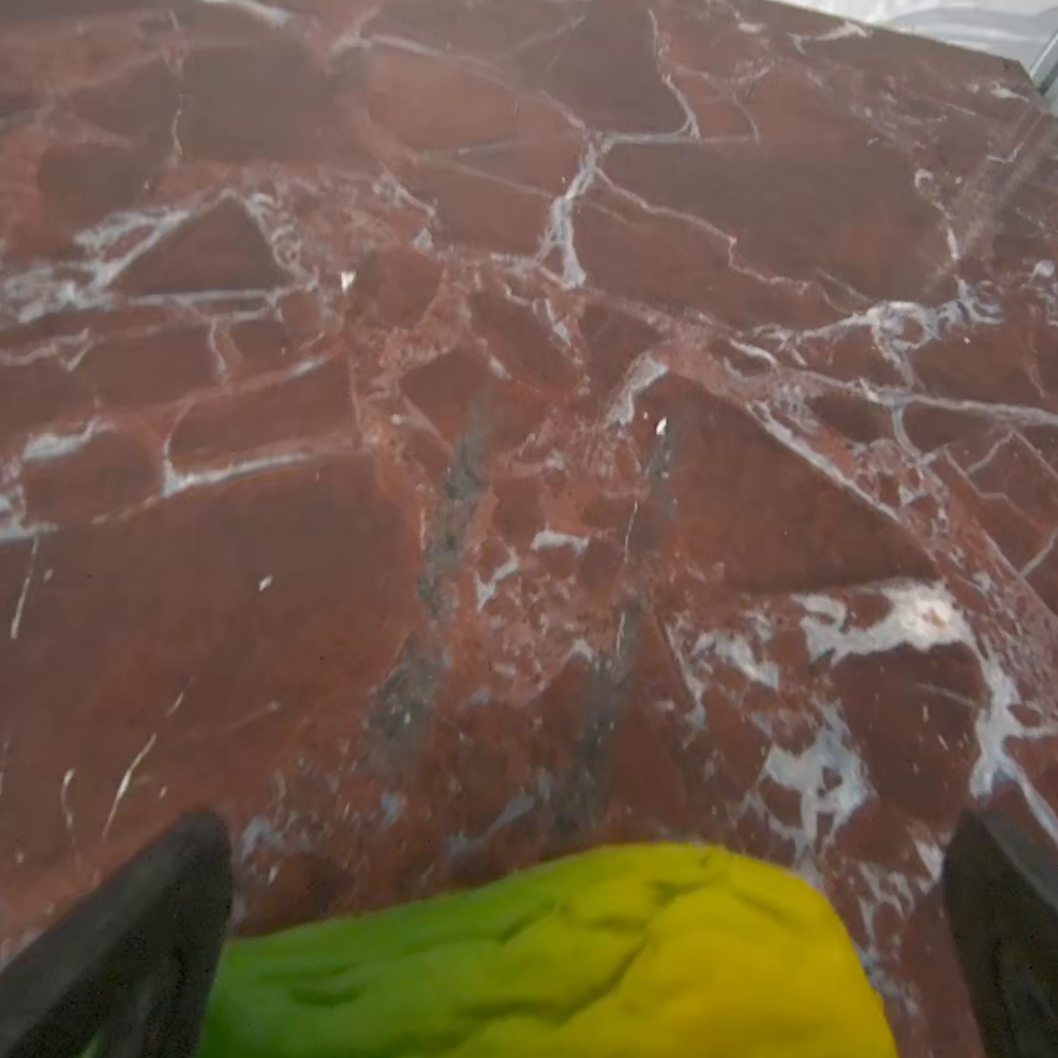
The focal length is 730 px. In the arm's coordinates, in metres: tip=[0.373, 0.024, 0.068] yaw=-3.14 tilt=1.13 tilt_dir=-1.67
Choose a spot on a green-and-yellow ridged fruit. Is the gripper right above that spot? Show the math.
Green-and-yellow ridged fruit: at (640, 953)
Where the gripper would land: (543, 872)
Error right in the picture ~ 0.013 m
Error up in the picture ~ -0.010 m
Picture right, in the arm's axes = (cos(yaw), sin(yaw)) = (cos(-3.14), sin(-3.14)) = (-1.000, -0.002)
Picture up, in the arm's axes = (-sin(yaw), cos(yaw)) = (0.002, -1.000)
Move = error right * picture right + error up * picture up = 0.013 * (-1.000, -0.002) + (-0.010) * (0.002, -1.000) = (-0.013, 0.010) m
Goal = tip + move = (0.373, 0.024) + (-0.013, 0.010) = (0.360, 0.034) m
Length of the move = sqrt((-0.013)**2 + 0.010**2) = 0.016 m
Lined up (within 0.02 m)? 0.016 < 0.02, so yes
